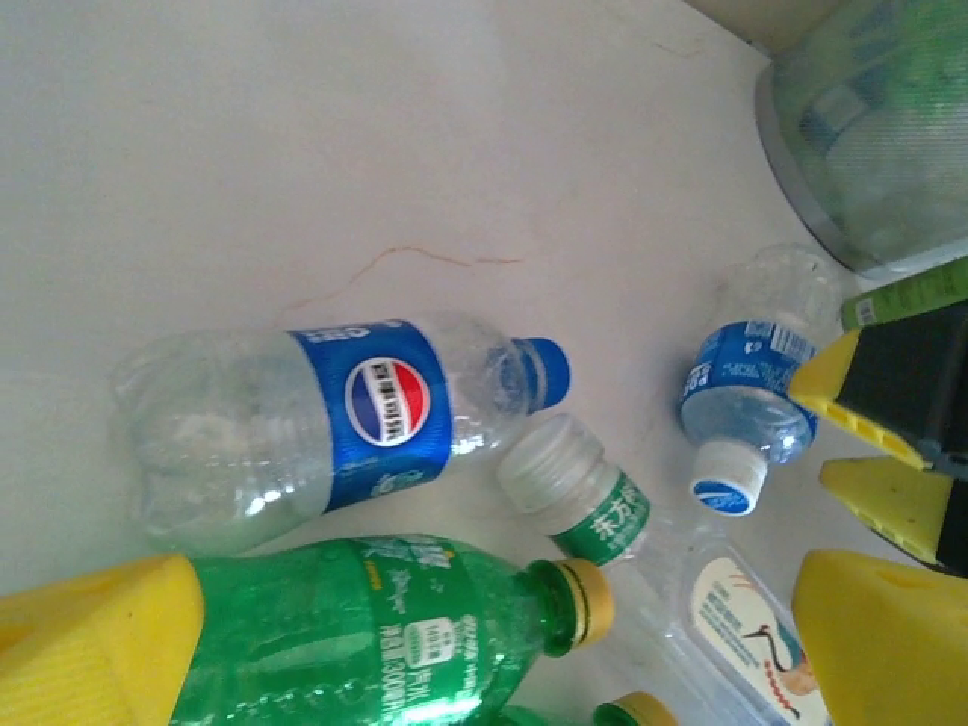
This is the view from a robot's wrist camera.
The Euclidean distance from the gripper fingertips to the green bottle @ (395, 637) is 7.0 cm.
